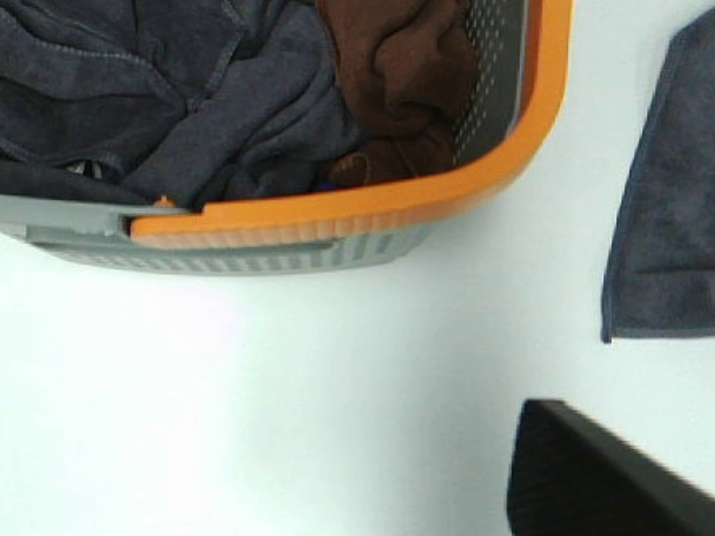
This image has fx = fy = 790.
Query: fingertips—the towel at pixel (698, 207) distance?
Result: The towel at pixel (698, 207) is 15.8 inches away.
